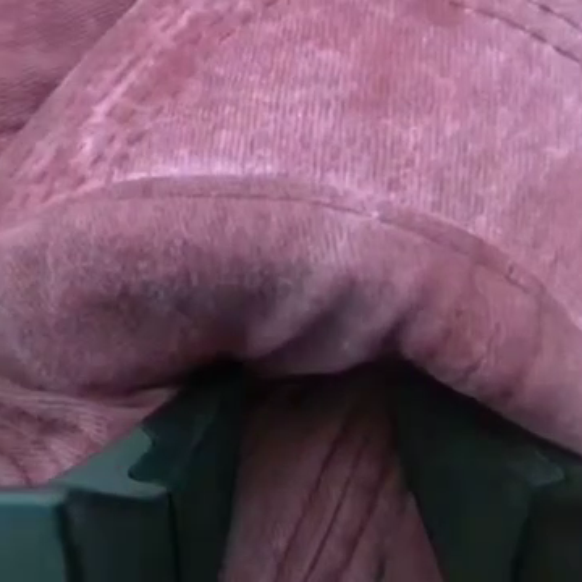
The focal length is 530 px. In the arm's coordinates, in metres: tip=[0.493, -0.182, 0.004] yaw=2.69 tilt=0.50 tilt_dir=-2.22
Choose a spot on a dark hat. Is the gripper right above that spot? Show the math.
Dark hat: at (316, 210)
Going straight down, the gripper lands at: (321, 387)
Error right in the picture: about -0.008 m
Error up in the picture: about 0.026 m
Picture right, in the arm's axes = (cos(yaw), sin(yaw)) = (cos(2.69), sin(2.69)) = (-0.900, 0.436)
Picture up, in the arm's axes = (-sin(yaw), cos(yaw)) = (-0.436, -0.900)
Move = error right * picture right + error up * picture up = -0.008 * (-0.900, 0.436) + 0.026 * (-0.436, -0.900) = (-0.004, -0.027) m
New position = tip + move = (0.493, -0.182) + (-0.004, -0.027) = (0.489, -0.209) m
Distance to move = sqrt((-0.004)^2 + (-0.027)^2) = 0.027 m
Lined up (within 0.02 m)? 0.027 >= 0.02, so no
